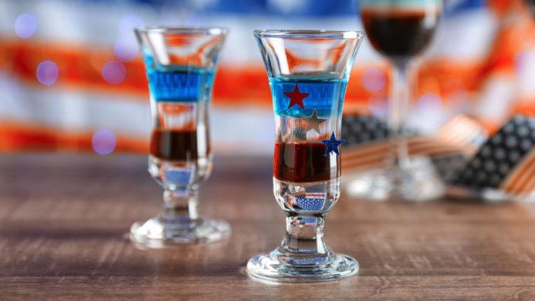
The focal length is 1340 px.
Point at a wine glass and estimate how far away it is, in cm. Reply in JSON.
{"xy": [401, 45], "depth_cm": 83.4}
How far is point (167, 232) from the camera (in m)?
0.668
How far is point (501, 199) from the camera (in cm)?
78.7
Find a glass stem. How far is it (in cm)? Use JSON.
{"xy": [399, 109], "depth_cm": 85.5}
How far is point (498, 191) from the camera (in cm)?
78.6
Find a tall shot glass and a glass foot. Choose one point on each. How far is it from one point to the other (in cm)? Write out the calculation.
Tall shot glass: pixel (307, 148), depth ≈ 59.6 cm
Glass foot: pixel (301, 267), depth ≈ 59.9 cm
Gap across the image ≈ 5.3 cm
Depth gap = 59.9 − 59.6 = 0.3 cm
Distance = √(gap across the image² + depth gap²) = √(5.3² + 0.3²) = 5.3 cm
